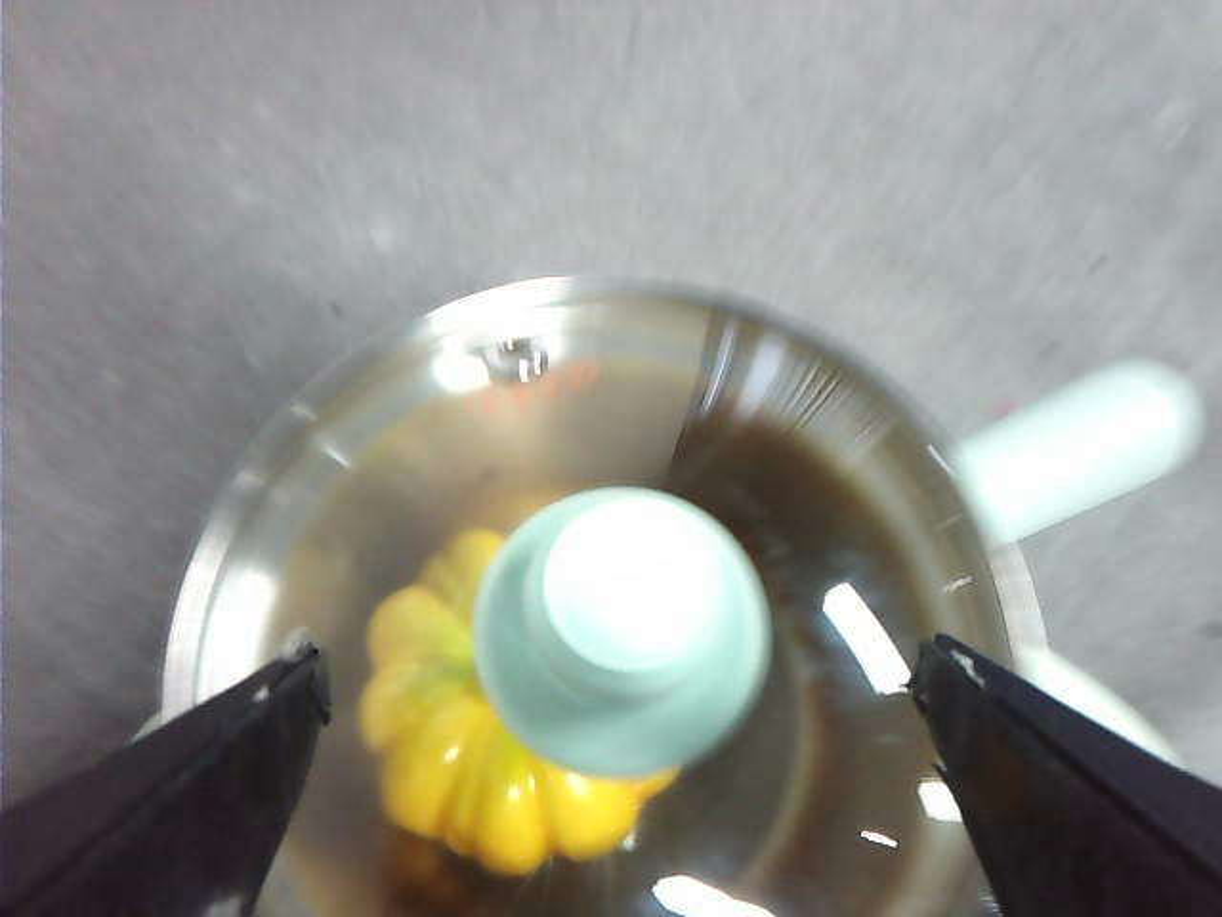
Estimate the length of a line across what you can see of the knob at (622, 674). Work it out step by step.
Physical size ≈ 4.8 cm
Opposite edges: (622, 488), (622, 778)
Size in pixels = 778 - 488 = 290 px
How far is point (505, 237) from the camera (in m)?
0.372
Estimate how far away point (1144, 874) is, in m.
0.076
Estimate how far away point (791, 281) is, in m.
0.374
